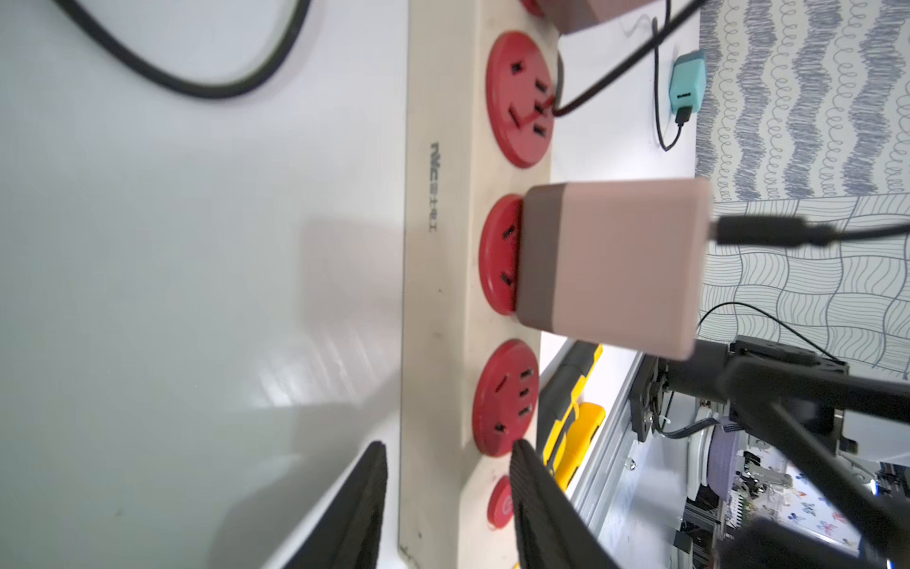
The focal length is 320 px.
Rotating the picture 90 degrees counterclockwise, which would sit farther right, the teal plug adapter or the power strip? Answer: The power strip
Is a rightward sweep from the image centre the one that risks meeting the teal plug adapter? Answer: Yes
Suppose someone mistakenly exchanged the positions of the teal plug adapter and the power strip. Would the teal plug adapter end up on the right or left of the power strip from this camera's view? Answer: Left
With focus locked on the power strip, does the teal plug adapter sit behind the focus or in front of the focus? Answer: Behind the focus
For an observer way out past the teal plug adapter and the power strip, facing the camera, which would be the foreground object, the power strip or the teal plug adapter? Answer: The teal plug adapter
